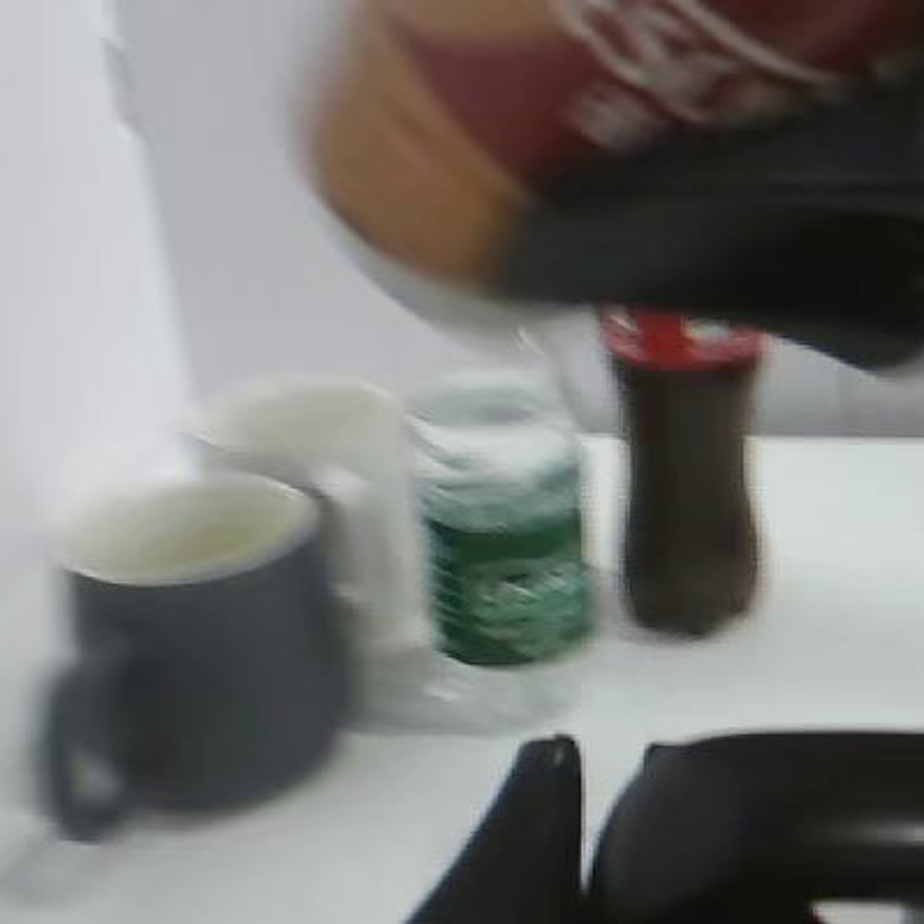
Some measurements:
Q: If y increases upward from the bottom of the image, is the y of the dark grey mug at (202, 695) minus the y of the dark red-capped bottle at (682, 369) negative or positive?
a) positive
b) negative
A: b
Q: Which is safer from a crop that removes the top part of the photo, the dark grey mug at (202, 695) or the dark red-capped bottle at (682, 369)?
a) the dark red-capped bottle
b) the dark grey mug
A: b
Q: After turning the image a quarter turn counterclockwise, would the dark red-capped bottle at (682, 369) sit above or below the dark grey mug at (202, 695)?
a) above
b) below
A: a
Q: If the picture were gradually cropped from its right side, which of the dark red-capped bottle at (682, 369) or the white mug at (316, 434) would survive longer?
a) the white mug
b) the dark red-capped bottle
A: a
